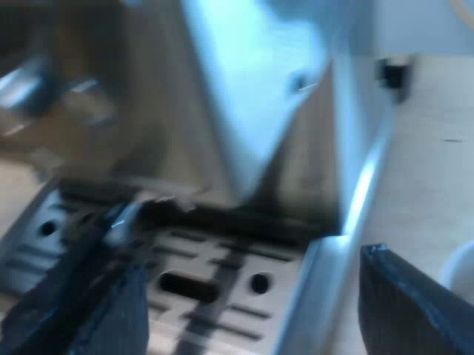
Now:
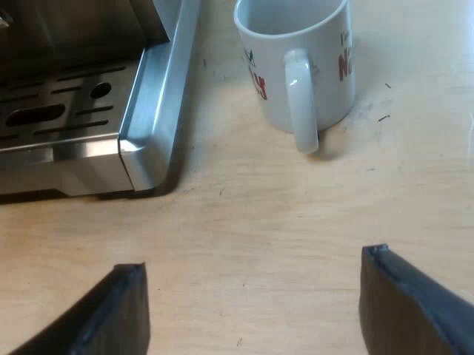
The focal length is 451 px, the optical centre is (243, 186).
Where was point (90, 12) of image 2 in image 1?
[270, 192]
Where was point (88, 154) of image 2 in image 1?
out of view
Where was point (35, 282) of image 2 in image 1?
out of view
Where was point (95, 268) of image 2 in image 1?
out of view
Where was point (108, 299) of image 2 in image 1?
on the gripper
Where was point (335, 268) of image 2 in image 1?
out of view
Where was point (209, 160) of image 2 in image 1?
out of view
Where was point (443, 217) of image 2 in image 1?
out of view
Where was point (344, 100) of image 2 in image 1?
out of view
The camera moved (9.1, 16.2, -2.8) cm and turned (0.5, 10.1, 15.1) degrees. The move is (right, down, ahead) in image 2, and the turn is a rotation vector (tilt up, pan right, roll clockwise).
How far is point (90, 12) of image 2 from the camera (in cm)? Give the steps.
In image 1: (270, 192)
Lens distortion: small
Corrected for the turn = (270, 192) rotated by (-0.5, -10.1, -15.1) degrees = (192, 199)
Disparity in y = 199 - 12 = 187 px
Pixels from centre = 199 - 186 = 13 px
Depth = (focal length * move down - pixels from centre * move ahead) / disparity = (451 * 16.2 - 13 * (-2.8)) / 187 = (7306.2 - (-36.4)) / 187 = 7342.6 / 187 = 39.3 cm
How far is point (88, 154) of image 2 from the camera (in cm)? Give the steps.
In image 1: out of view, so can't triangulate
Estimated depth ≈ 34.2 cm
